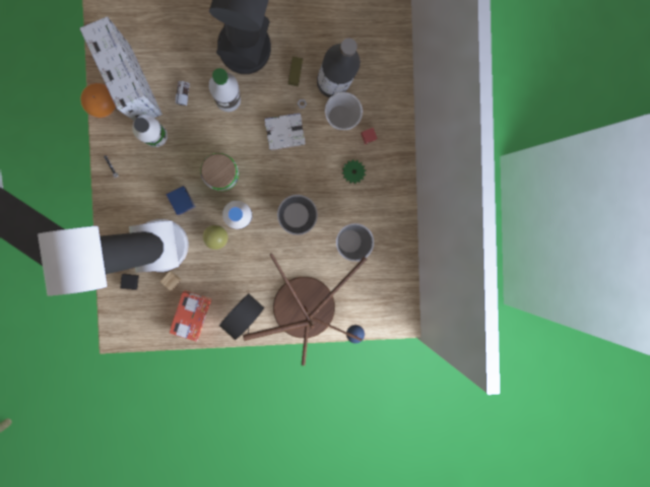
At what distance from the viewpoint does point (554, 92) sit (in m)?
2.477

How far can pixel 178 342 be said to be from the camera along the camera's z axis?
57.58 inches

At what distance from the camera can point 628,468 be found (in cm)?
255.8

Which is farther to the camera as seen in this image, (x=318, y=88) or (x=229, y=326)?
(x=318, y=88)

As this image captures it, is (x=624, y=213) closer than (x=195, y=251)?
No

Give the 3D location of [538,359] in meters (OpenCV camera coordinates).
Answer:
(0.852, 0.464, 2.509)

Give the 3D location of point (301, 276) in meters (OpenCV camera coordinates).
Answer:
(-0.056, 0.078, 1.479)

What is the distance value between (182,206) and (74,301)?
1.156 meters

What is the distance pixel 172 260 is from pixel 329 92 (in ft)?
1.677

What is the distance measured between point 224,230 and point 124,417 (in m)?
1.283

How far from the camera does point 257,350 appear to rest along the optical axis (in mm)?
2409

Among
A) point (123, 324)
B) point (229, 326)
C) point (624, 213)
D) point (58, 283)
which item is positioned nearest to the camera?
point (58, 283)

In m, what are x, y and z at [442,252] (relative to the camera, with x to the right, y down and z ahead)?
(0.242, 0.018, 1.298)

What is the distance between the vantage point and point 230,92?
129.9 cm

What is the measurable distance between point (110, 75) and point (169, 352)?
1.379 meters

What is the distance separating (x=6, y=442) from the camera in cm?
233.8

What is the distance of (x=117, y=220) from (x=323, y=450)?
1402mm

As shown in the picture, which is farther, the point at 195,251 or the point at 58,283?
the point at 195,251

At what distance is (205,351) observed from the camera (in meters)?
2.392

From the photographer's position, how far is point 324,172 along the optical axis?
1.479 m

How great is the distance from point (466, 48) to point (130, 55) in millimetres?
698

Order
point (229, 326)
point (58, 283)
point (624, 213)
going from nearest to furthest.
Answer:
point (58, 283)
point (229, 326)
point (624, 213)

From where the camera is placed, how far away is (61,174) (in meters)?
2.323
